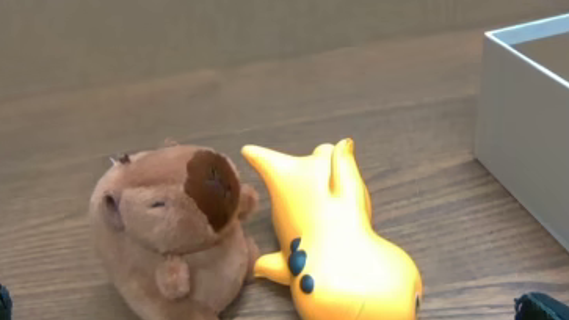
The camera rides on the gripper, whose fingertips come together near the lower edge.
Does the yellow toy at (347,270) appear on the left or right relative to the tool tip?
Right
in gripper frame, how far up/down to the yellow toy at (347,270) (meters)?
Down by 0.091 meters
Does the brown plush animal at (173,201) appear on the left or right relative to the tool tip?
Left
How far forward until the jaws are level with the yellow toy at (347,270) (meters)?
Roughly 0.114 meters
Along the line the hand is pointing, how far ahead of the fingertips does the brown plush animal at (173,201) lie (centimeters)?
Roughly 13.5 centimeters
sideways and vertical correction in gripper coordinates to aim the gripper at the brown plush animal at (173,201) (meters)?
Left by 0.045 meters; down by 0.067 meters
